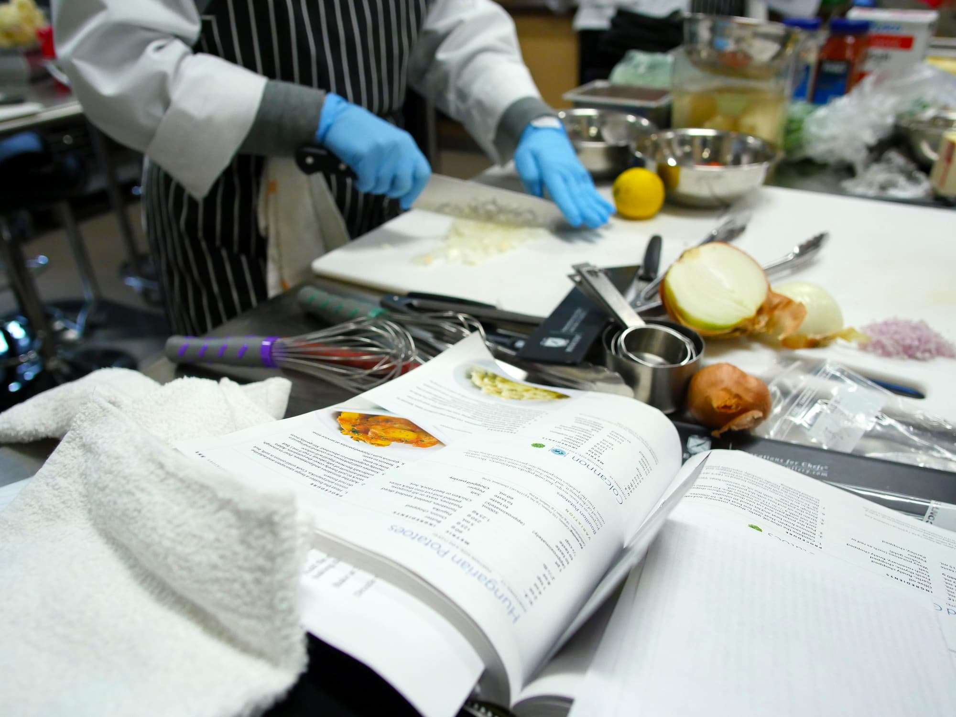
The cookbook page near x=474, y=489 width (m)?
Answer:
0.190 m
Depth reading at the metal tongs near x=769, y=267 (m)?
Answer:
0.738 m
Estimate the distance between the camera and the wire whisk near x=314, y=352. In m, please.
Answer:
0.602 m
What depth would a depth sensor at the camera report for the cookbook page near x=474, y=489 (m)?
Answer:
0.422 m
